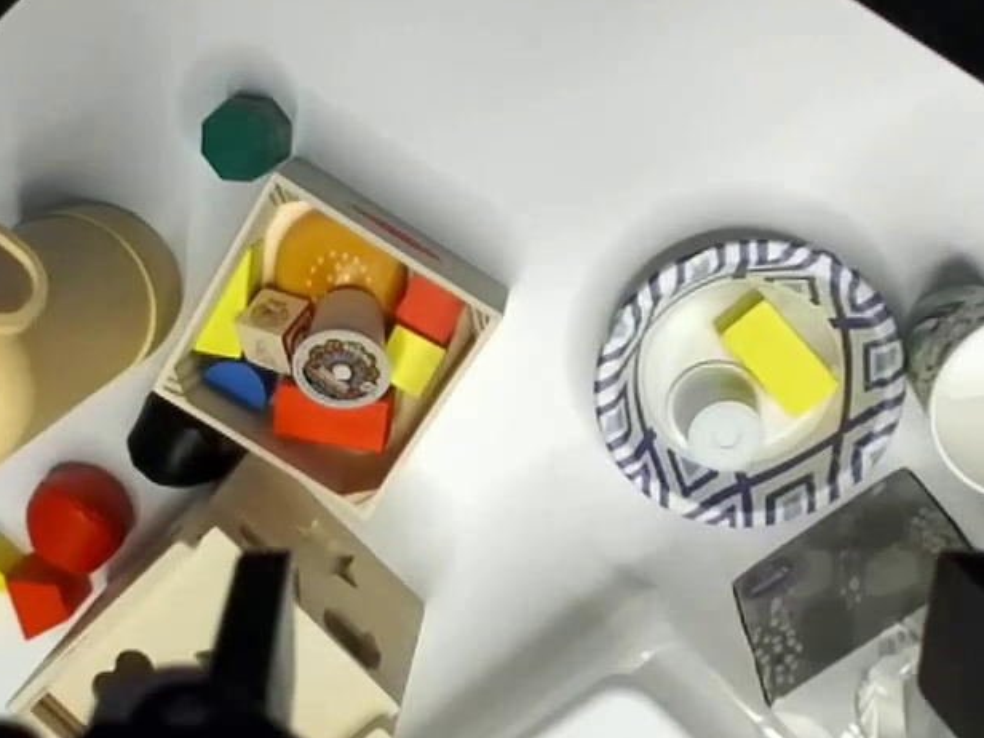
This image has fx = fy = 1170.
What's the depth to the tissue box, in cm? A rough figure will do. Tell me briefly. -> Depth: 59cm.
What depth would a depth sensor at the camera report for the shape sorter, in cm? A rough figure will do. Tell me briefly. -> Around 54cm.
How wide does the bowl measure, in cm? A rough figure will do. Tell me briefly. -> 15cm wide.
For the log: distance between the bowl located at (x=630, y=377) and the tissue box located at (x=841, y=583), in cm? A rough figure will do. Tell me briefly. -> roughly 15cm
